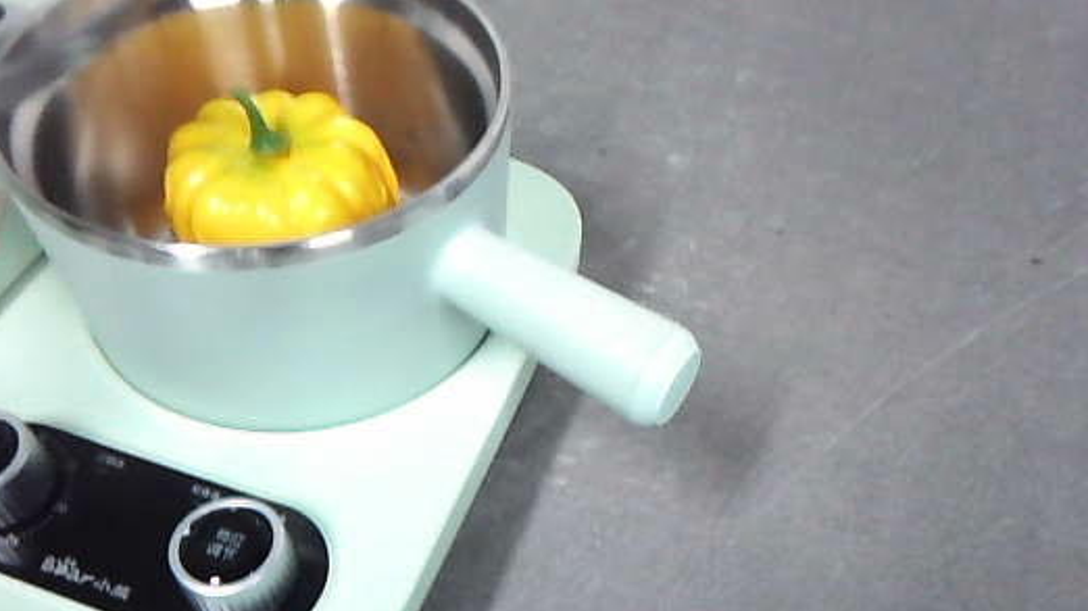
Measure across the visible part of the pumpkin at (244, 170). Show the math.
Actual size ≈ 7.6 cm
Endpoints: (163, 182), (385, 151)
Apparent size = √((385 - 163)² + (182 - 151)²) = 224 px
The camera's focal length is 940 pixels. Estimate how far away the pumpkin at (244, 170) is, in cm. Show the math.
Depth = focal length × actual size / apparent size = 940 × 7.6 / 224 = 31.9 cm
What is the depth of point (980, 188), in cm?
50.3
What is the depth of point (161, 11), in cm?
33.0
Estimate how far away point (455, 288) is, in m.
0.29
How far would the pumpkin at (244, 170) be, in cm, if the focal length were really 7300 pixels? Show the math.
Depth = focal length × actual size / apparent size = 7300 × 7.6 / 224 = 247.7 cm
